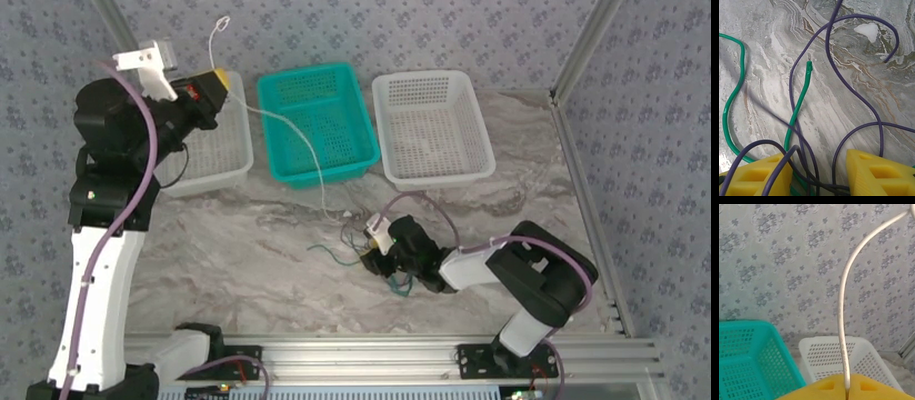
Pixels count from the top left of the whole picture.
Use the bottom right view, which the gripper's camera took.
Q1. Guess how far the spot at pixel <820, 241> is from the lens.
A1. 23.0 in

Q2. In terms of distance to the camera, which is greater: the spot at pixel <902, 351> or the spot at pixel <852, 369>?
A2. the spot at pixel <902, 351>

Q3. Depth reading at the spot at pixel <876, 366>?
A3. 29.8 in

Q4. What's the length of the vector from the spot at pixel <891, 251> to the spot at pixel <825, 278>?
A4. 7.6 in

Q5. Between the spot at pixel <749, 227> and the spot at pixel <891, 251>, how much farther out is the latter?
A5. 6.0 in

